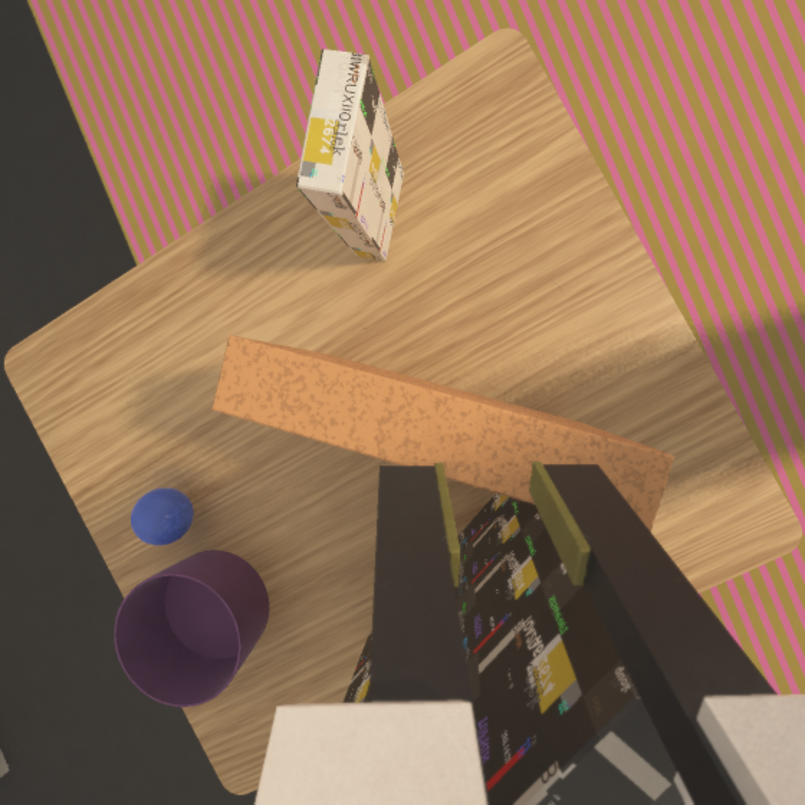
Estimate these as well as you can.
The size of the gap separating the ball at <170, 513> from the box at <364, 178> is 18.3 centimetres.
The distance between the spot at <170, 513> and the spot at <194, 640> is 9.5 centimetres.
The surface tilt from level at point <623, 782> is 0°.
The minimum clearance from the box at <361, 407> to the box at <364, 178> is 6.2 centimetres.
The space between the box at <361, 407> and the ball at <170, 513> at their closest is 10.1 centimetres.
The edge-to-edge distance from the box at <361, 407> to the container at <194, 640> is 11.4 centimetres.
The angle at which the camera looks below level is 82°.
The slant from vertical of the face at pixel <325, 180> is 90°.
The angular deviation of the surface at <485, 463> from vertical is 90°.
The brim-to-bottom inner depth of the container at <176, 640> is 4.1 centimetres.
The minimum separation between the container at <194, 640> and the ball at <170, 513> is 1.3 centimetres.
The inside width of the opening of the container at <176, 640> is 7.5 centimetres.
